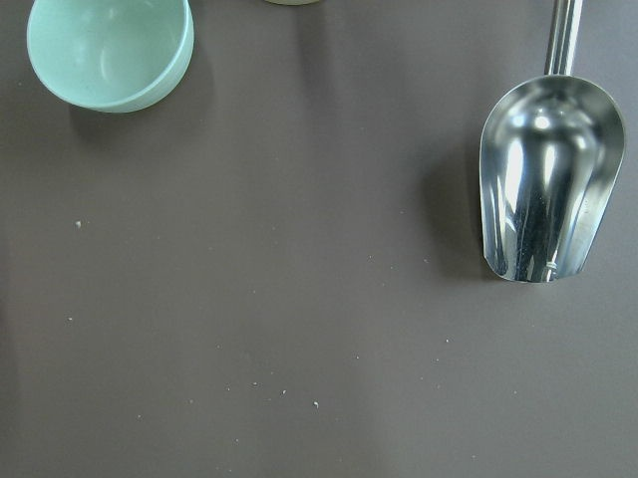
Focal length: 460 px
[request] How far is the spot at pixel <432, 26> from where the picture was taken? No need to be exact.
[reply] 38 cm
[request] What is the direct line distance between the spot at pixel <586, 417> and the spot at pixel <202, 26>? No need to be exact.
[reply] 45 cm
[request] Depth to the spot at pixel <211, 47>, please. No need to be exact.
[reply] 41 cm
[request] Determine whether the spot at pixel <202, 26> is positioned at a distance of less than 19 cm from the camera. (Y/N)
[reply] N
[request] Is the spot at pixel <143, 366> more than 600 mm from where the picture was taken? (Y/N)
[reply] N
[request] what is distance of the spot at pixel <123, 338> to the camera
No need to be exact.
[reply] 39 cm
